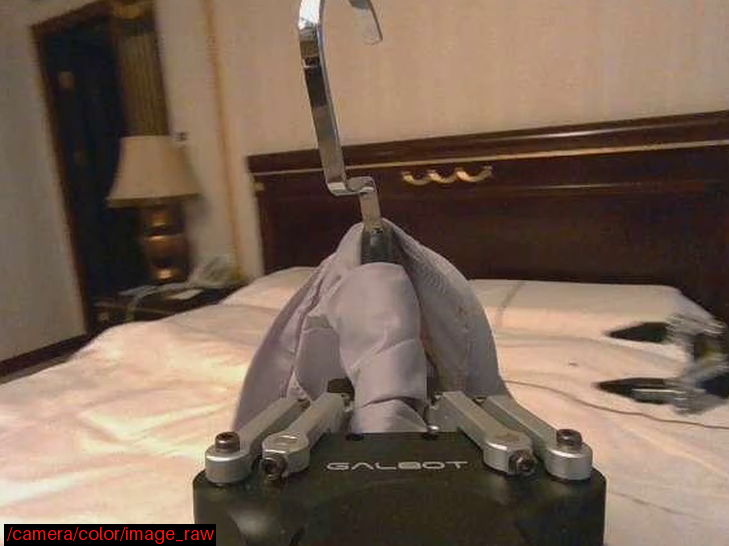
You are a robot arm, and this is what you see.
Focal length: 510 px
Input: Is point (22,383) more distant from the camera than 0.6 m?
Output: Yep
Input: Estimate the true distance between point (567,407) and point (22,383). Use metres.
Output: Roughly 1.41 m
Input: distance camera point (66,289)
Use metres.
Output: Roughly 3.50 m
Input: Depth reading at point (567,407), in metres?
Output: Roughly 0.96 m
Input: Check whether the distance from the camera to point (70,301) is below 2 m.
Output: Nope
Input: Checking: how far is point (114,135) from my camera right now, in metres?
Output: Roughly 3.30 m
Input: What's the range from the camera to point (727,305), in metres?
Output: Roughly 1.61 m
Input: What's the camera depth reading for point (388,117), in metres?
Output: Roughly 2.10 m
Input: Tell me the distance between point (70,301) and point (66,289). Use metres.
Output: Roughly 0.09 m
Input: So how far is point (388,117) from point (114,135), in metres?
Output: Roughly 2.13 m
